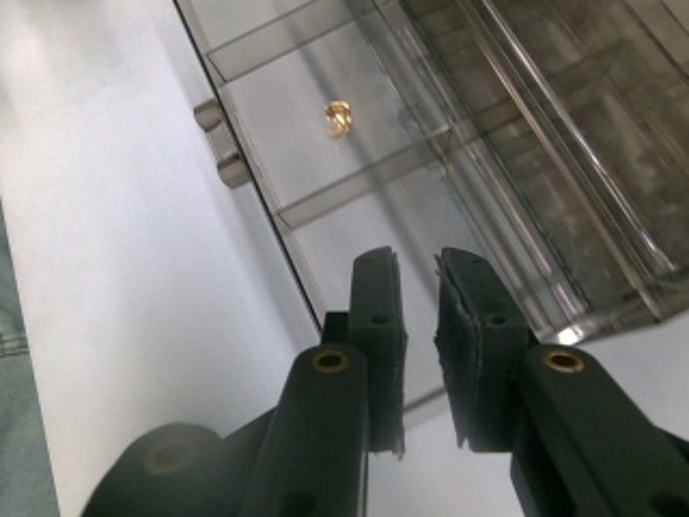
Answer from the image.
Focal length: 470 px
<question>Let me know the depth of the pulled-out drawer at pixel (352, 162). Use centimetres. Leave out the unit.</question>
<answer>24.6</answer>
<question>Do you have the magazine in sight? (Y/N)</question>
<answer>N</answer>
